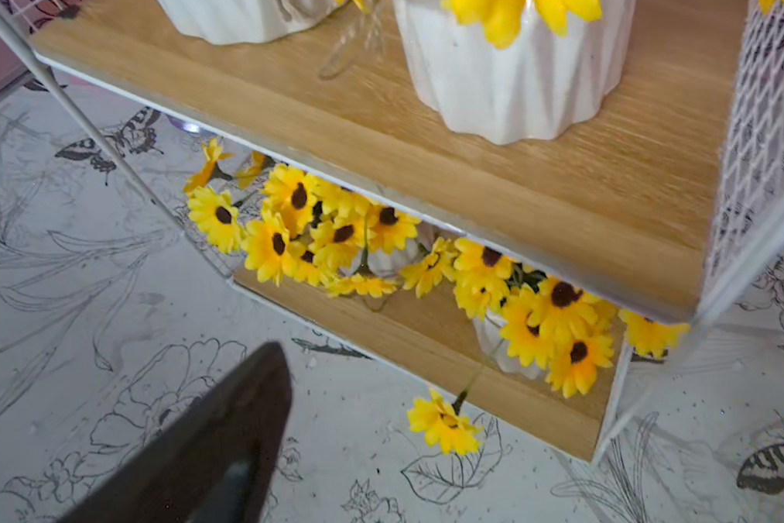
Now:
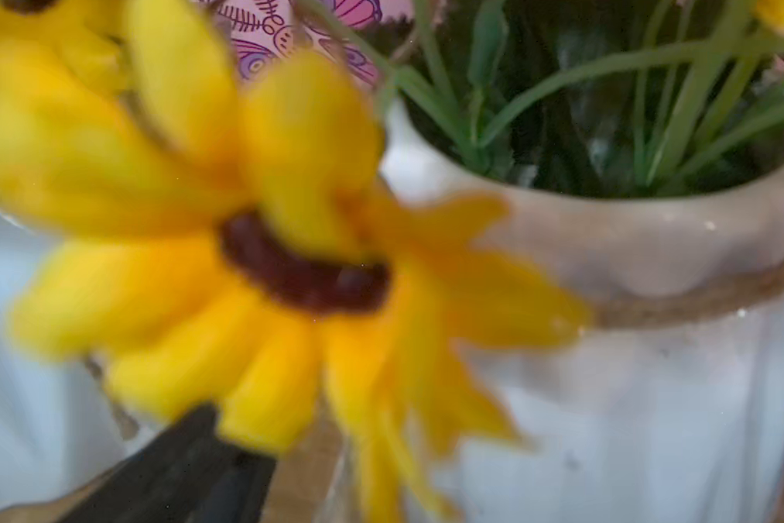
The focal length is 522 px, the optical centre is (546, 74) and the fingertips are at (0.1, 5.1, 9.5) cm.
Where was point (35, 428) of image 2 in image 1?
[247, 7]
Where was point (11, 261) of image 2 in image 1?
out of view
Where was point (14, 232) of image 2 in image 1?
out of view
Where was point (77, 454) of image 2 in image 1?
[266, 24]
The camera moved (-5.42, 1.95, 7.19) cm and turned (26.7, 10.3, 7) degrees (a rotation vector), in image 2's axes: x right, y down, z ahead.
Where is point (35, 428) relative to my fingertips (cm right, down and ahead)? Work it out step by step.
Match in image 1: (247, 7)
Lens distortion: small, but non-square pixels can throw off triangulation
Depth ~ 10.0 cm
Right of the camera ~ -9.8 cm
Down from the camera ~ 6.3 cm
From the fingertips = (right, down, depth) - fingertips = (-9.8, 6.3, 10.0) - (0.1, 5.1, 9.5) = (-9.9, 1.2, 0.5) cm
Would the fingertips close on that exact spot? no
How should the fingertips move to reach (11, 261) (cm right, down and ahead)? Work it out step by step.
Match in image 1: out of view, so can't triangulate
Depth ~ 9.0 cm
Right of the camera ~ -9.2 cm
Down from the camera ~ 3.0 cm
From the fingertips = (right, down, depth) - fingertips = (-9.2, 3.0, 9.0) - (0.1, 5.1, 9.5) = (-9.3, -2.1, -0.5) cm
Would the fingertips close on that exact spot? no
